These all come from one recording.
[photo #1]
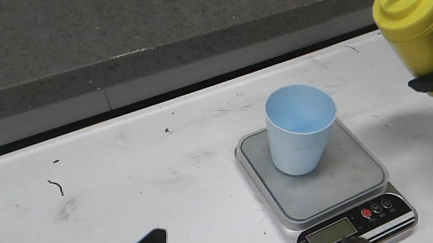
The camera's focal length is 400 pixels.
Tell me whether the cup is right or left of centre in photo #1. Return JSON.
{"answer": "right"}
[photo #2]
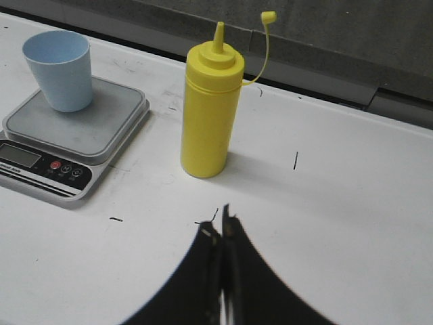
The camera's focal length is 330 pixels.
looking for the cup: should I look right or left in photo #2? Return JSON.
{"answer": "left"}
